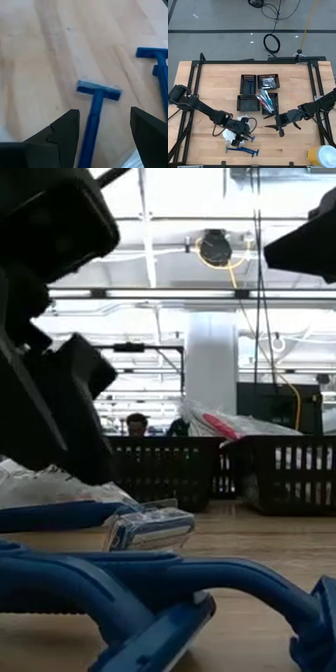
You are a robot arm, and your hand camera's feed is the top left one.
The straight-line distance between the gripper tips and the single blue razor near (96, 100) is 25 mm.
